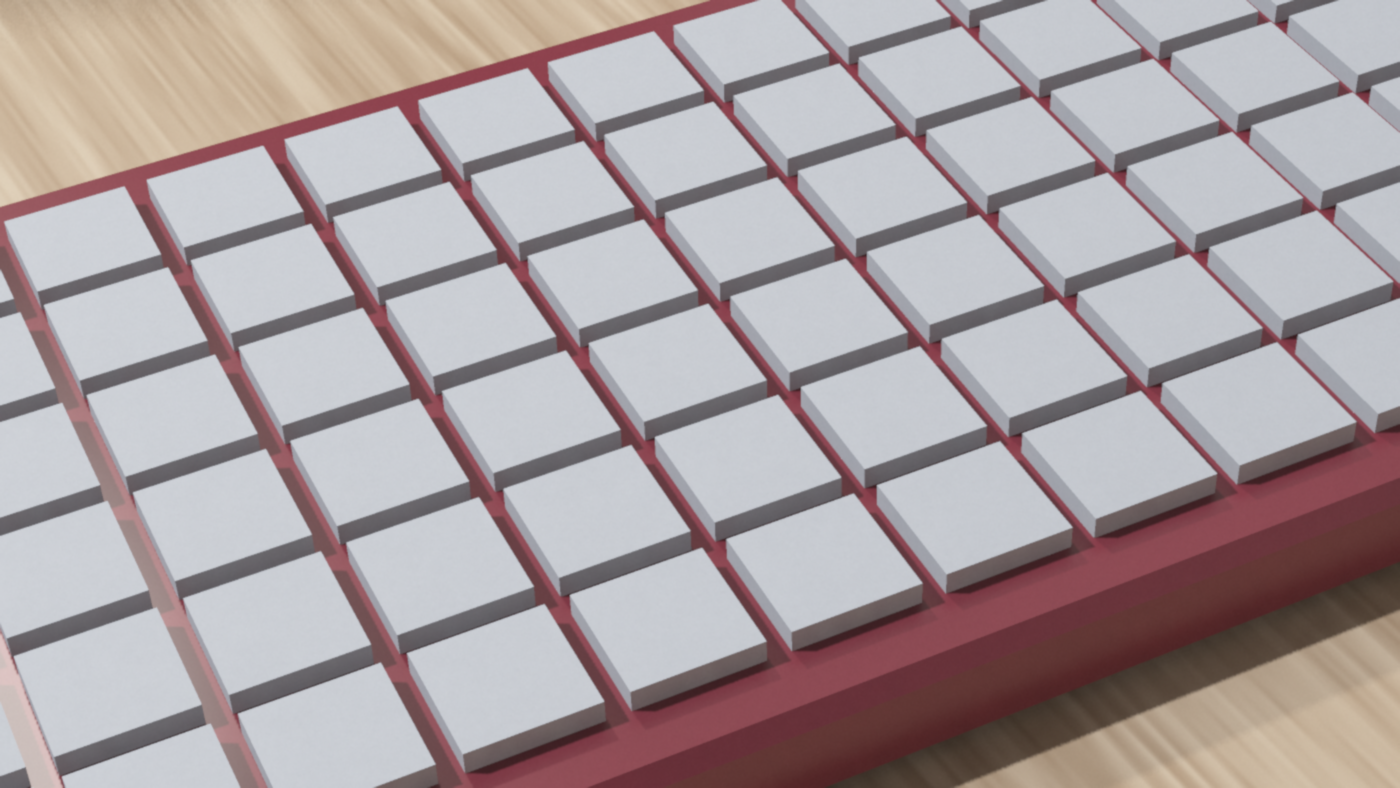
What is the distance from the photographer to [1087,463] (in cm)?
31.6

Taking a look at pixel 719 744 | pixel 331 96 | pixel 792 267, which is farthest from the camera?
pixel 331 96

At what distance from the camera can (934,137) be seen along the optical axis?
363mm

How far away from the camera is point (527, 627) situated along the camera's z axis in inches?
11.77

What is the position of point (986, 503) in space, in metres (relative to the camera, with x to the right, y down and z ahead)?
(0.032, 0.012, 0.311)

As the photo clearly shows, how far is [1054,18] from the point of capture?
1.258 ft

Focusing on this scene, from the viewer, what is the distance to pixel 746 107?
370 mm

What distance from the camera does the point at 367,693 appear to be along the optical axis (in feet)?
0.96

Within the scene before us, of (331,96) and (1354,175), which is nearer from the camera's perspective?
(1354,175)

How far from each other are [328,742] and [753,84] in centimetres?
12.7

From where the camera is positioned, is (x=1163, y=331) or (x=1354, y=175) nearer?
(x=1163, y=331)

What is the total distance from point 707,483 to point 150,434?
66 millimetres

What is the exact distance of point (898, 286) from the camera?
1.117 feet

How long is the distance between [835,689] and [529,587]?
3.6 cm

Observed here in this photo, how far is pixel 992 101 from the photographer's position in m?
0.37

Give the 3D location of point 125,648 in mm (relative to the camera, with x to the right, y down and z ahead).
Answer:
(-62, 27, 298)

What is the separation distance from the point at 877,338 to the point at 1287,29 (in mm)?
91

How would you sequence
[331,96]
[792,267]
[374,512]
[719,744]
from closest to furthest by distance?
[719,744] → [374,512] → [792,267] → [331,96]

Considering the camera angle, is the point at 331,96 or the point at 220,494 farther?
the point at 331,96

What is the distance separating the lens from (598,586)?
11.94 inches

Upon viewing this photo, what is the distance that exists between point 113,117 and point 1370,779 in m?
0.20

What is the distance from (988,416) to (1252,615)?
0.04 m

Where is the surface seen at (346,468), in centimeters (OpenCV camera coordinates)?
(-4.1, 0.9, 31.9)
